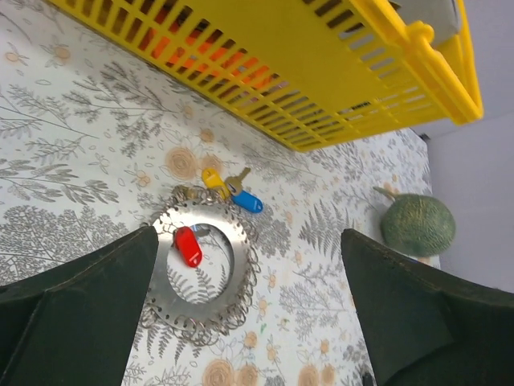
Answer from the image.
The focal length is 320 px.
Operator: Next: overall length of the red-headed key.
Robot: It's 4.4 centimetres long.
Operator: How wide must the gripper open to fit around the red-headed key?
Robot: It measures about 2.1 centimetres.
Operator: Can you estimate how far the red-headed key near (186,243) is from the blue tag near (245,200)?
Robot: Approximately 10.5 centimetres.
